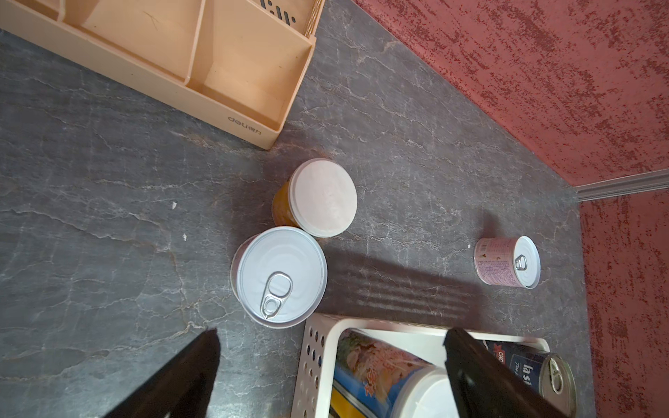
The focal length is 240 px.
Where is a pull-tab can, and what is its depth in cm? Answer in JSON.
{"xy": [279, 267], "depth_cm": 19.3}
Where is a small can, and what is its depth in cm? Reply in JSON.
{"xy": [507, 263], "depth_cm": 35.7}
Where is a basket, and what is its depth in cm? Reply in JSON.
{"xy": [312, 370], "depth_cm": 20.7}
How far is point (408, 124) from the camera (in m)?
0.38
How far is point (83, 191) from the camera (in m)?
0.19
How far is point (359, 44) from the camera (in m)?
0.36
